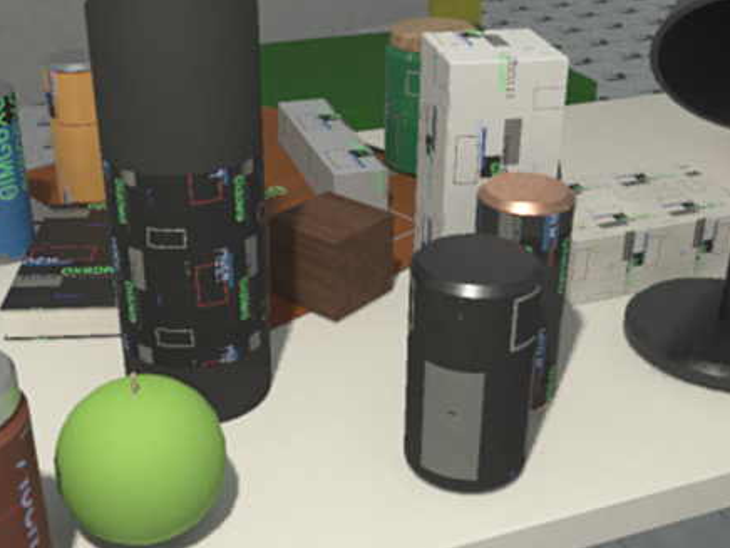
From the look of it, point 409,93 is 87 centimeters from the camera.
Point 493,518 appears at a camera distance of 51 centimeters.
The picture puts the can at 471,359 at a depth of 48 centimeters.
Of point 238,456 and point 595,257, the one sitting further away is point 595,257.
